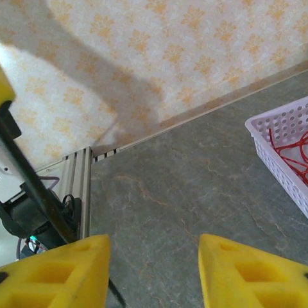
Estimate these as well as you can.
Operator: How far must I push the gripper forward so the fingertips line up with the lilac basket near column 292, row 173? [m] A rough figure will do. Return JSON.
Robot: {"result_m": 0.22}
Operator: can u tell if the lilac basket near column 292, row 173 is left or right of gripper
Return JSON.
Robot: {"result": "right"}
